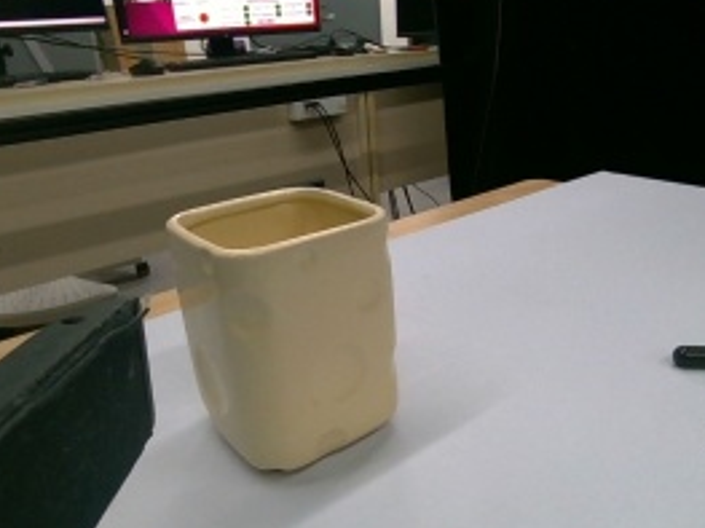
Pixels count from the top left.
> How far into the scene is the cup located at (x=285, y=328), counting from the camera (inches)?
9.1
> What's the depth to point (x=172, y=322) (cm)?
42.4
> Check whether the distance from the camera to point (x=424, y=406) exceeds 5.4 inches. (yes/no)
yes
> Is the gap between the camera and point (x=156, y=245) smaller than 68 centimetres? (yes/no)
no
